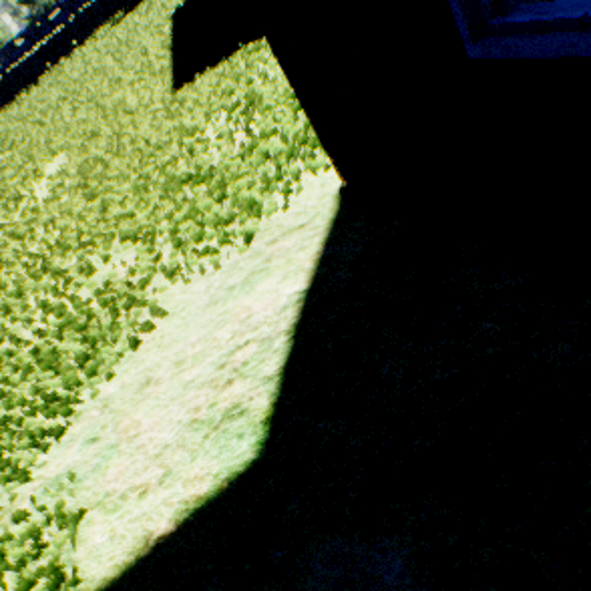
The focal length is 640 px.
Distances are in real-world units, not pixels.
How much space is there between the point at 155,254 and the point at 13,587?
3410 mm

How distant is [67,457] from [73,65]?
21933 millimetres

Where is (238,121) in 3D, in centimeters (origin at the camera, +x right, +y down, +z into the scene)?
(-66, -180, 754)

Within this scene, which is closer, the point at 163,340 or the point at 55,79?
the point at 163,340

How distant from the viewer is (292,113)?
6627 mm

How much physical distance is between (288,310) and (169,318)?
120 cm

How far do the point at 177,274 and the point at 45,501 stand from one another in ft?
7.13

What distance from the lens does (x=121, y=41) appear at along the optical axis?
68.7ft

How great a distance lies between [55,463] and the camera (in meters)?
4.05

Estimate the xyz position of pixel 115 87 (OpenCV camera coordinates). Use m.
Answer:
(-3.73, -4.06, 14.17)

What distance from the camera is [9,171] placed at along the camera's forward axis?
1439 centimetres

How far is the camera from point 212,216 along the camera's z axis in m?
5.77

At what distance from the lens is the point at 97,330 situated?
5.22m

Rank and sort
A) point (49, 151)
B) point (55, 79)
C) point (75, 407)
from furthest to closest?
point (55, 79) → point (49, 151) → point (75, 407)

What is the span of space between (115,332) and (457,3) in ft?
10.7

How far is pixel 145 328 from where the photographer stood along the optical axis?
15.6 ft

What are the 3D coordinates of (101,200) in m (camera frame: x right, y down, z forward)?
(-2.39, -1.09, 8.16)

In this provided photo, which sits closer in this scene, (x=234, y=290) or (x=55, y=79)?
(x=234, y=290)

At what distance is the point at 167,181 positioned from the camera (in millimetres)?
7266

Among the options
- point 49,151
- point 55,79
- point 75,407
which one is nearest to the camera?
point 75,407

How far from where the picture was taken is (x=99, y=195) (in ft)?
28.0

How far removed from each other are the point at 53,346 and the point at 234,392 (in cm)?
251
